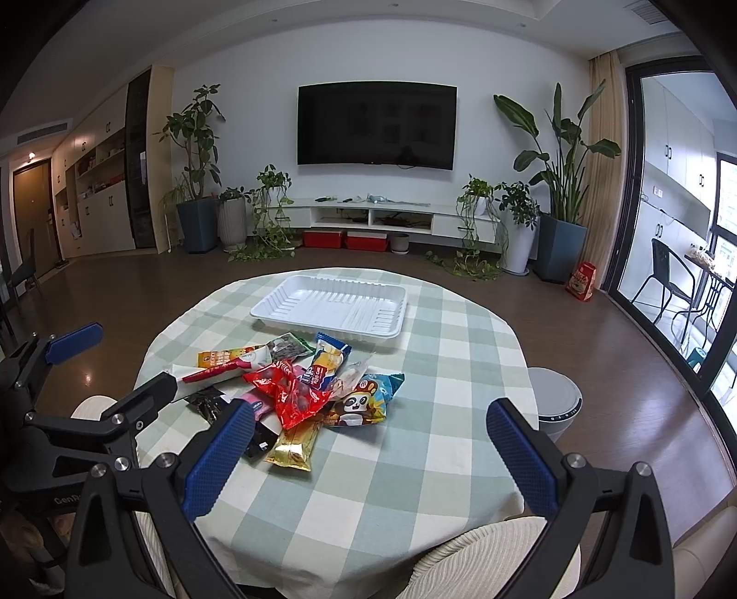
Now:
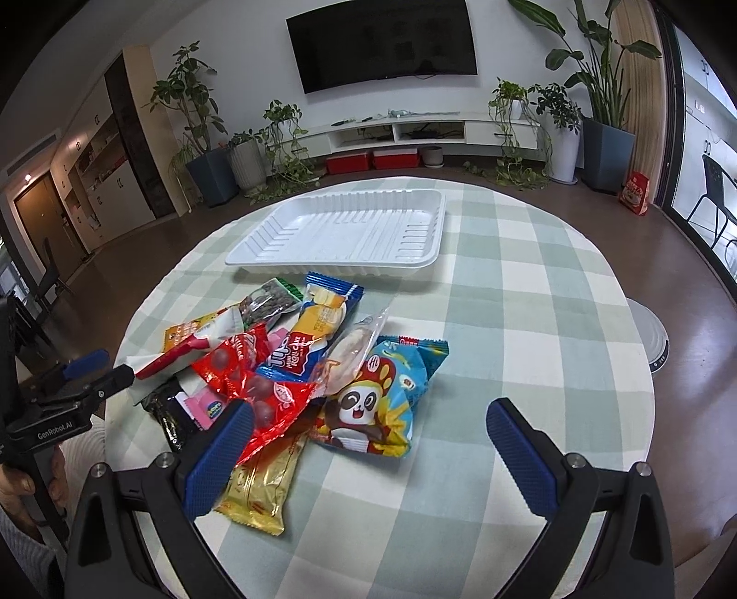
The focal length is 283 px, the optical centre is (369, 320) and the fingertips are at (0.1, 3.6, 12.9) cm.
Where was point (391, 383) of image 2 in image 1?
[375, 390]
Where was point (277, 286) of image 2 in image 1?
[293, 338]
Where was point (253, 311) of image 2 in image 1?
[276, 352]
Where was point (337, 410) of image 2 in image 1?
[343, 406]
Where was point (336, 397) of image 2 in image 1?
[341, 400]
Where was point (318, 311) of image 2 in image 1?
[328, 355]
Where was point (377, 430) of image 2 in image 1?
[368, 412]
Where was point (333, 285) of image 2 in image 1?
[333, 343]
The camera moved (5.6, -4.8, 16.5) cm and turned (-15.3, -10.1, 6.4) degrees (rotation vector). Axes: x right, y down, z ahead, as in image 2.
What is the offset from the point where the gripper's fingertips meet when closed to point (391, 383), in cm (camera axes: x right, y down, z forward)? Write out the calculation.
In image 1: (375, 390)
Lens distortion: small
Corrected for the turn = (375, 390) rotated by (15.3, 10.1, -6.4) degrees = (428, 310)
Disparity in y = 310 - 383 = -73 px
Pixels from centre = 310 - 320 = -10 px
Depth = (focal length * move down - pixels from centre * move ahead) / disparity = (283 * (-4.8) - (-10) * 16.5) / (-73) = (-1358.4 - (-165)) / (-73) = -1193.4 / (-73) = 16.3 cm
Right of the camera = (x - centre x) * depth / focal length = (391 - 369) * 16.3 / 283 = 1.3 cm
Down from the camera = (y - centre y) * depth / focal length = (383 - 320) * 16.3 / 283 = 3.6 cm
From the fingertips = (right, down, depth) - fingertips = (1.3, 3.6, 16.3) - (0.1, 3.6, 12.9) = (1.2, 0.0, 3.4) cm
Is that point where the fingertips would close? no
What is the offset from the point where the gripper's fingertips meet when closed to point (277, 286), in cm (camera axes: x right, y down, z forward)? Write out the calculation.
In image 1: (293, 338)
Lens distortion: small
Corrected for the turn = (293, 338) rotated by (15.3, 10.1, -6.4) degrees = (342, 268)
Disparity in x = 342 - 277 = 65 px
Pixels from centre = 342 - 369 = -27 px
Depth = (focal length * move right - pixels from centre * move ahead) / disparity = (283 * 5.6 - (-27) * 16.5) / 65 = (1584.8 - (-445.5)) / 65 = 2030.3 / 65 = 31.2 cm
Right of the camera ≈ -10.6 cm
Down from the camera ≈ -3.9 cm
From the fingertips = (right, down, depth) - fingertips = (-10.6, -3.9, 31.2) - (0.1, 3.6, 12.9) = (-10.7, -7.5, 18.3) cm
Is that point where the fingertips would close? no
